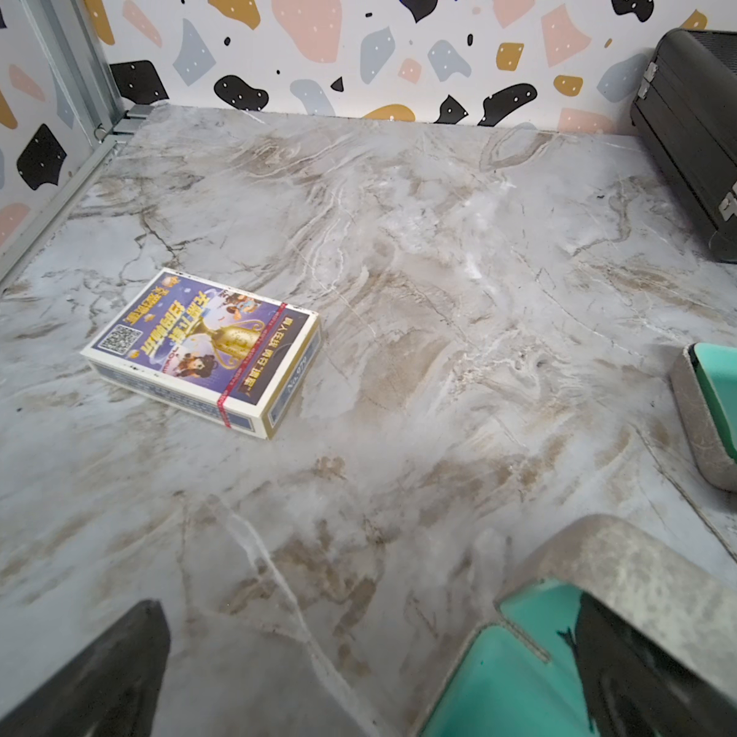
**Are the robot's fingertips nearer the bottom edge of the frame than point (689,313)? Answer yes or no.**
Yes.

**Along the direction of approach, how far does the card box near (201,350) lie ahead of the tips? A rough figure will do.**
Roughly 11 cm.

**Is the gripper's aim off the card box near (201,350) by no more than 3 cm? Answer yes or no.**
No.

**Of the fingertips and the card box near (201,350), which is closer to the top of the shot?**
The card box near (201,350).

